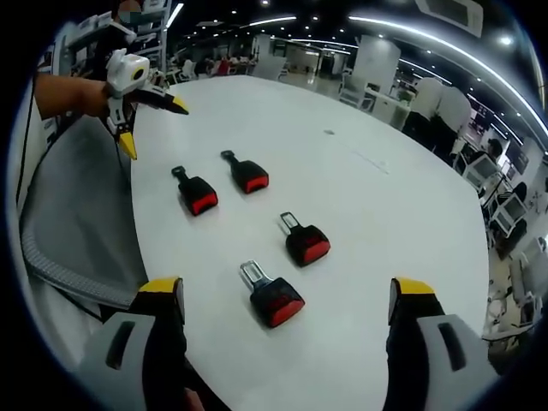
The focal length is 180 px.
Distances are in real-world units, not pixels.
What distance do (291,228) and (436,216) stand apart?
44.3 centimetres

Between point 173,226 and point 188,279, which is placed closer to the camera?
point 188,279

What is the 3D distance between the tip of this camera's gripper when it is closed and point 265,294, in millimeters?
74

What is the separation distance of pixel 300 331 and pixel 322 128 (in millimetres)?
685

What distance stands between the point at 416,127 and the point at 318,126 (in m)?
1.631

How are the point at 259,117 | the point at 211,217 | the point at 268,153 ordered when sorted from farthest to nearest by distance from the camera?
the point at 259,117 → the point at 268,153 → the point at 211,217

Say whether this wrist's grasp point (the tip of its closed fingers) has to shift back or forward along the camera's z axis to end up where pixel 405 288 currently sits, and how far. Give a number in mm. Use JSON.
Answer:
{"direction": "back", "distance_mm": 44}

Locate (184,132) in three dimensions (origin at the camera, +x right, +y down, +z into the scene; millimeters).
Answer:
(-317, -245, 511)

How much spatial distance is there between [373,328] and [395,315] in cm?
15.9

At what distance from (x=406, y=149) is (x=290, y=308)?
0.948 metres

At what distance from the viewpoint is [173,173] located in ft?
1.124

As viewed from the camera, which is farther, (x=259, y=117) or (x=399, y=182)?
(x=259, y=117)

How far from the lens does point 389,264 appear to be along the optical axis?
0.257 metres

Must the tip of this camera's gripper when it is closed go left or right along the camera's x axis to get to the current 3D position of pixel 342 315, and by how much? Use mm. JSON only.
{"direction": "right", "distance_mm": 77}

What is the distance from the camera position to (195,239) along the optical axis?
0.247 m

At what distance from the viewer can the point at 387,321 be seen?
0.603 feet

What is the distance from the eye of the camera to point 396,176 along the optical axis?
48.7 cm

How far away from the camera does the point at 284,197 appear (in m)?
0.339

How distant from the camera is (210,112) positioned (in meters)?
0.662

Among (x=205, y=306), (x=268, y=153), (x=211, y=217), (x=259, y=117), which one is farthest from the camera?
(x=259, y=117)

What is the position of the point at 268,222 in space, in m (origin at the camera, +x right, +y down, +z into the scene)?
(-0.018, 0.026, 0.291)

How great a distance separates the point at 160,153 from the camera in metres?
0.405

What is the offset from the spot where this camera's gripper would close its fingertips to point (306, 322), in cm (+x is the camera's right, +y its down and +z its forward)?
(2.9, 7.8, 5.9)

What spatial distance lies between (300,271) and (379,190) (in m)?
0.312

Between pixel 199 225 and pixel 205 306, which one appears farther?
pixel 199 225

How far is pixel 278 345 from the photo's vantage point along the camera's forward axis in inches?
6.31

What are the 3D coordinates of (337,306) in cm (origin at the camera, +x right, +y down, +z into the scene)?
(7.5, 13.1, 20.2)
